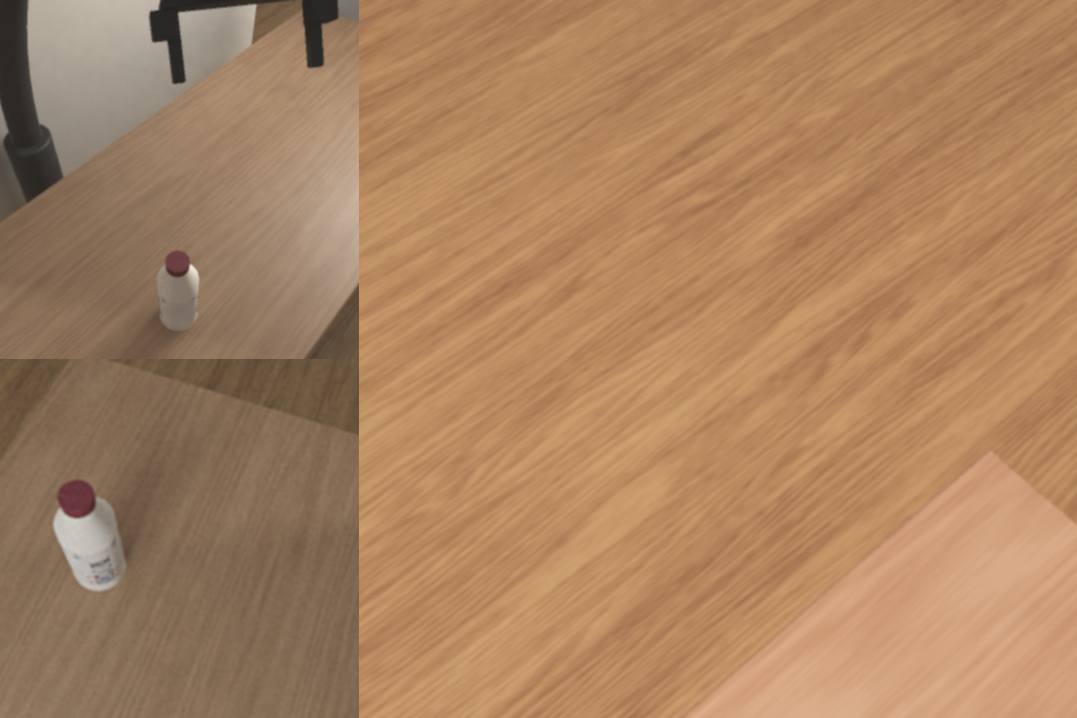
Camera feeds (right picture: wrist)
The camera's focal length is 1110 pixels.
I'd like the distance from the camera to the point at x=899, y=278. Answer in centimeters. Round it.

173

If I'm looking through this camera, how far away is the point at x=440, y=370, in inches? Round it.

65

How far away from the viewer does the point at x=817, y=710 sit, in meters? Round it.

0.56

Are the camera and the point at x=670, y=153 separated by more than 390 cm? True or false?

False.

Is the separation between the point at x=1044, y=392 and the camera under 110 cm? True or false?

False.

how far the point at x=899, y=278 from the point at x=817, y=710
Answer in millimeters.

1230

